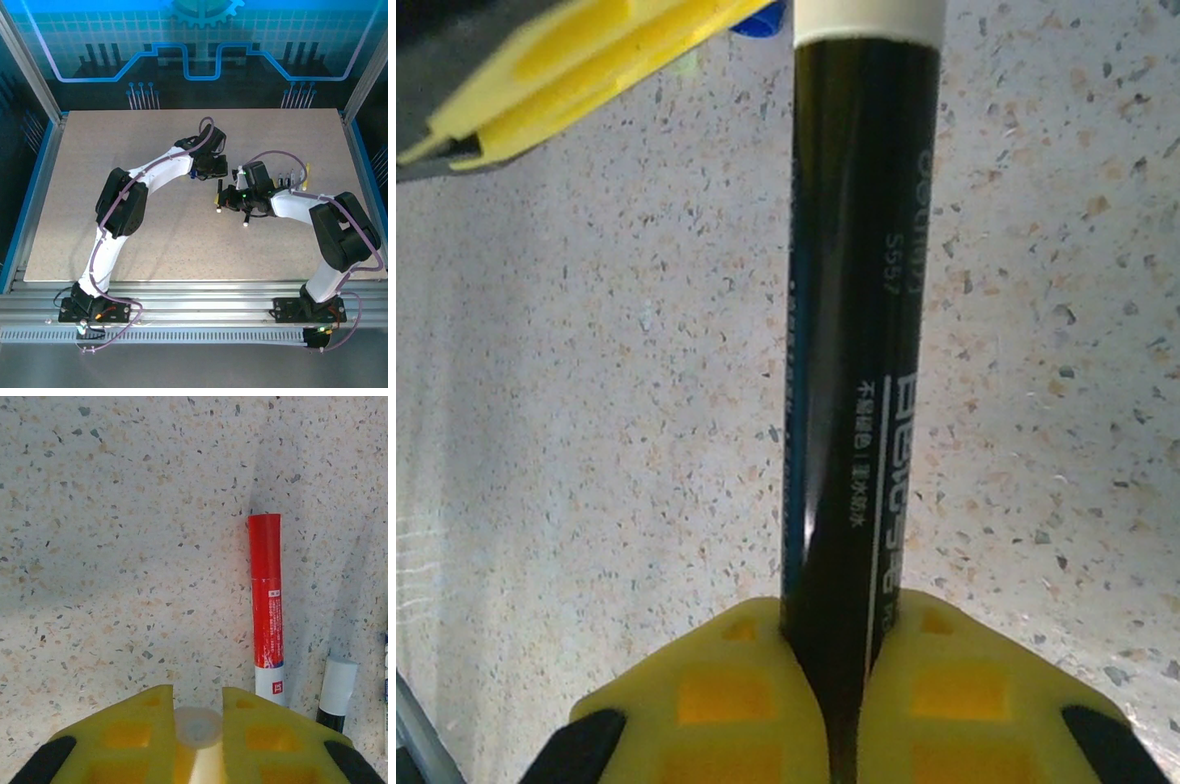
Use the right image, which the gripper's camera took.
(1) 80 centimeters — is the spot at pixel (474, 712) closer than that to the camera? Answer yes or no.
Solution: yes
